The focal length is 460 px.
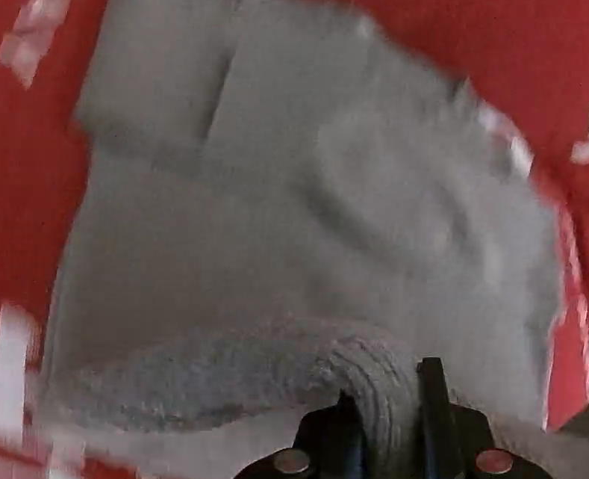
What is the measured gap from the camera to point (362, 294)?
11.75 inches

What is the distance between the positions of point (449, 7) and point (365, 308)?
0.266 metres

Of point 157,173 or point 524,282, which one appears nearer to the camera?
point 157,173

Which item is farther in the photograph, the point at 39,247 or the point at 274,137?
the point at 274,137

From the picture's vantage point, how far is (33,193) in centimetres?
22.7

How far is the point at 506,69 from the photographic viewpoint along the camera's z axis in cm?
39.8

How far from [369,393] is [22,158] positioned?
23.0 centimetres

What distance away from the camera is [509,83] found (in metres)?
0.412

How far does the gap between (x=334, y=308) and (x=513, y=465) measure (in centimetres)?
22.1

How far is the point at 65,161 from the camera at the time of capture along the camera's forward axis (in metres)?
0.239

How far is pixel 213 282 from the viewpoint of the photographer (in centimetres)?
25.8

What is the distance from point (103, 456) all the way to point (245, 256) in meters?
0.141

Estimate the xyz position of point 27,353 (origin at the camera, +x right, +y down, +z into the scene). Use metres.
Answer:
(-0.144, 0.057, 0.209)

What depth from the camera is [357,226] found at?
0.311 m

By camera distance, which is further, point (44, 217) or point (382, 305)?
point (382, 305)

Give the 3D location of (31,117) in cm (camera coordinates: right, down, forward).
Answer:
(-15.7, -6.9, 23.2)

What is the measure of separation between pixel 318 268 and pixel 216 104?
0.412 feet

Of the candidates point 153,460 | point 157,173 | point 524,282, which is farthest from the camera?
point 524,282

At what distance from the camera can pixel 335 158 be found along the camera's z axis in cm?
31.7

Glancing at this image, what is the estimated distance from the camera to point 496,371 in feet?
1.096

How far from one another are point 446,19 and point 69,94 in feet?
1.021

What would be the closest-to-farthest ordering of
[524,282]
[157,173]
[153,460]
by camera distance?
[153,460], [157,173], [524,282]

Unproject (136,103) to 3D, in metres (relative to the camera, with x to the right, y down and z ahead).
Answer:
(-0.099, -0.081, 0.262)
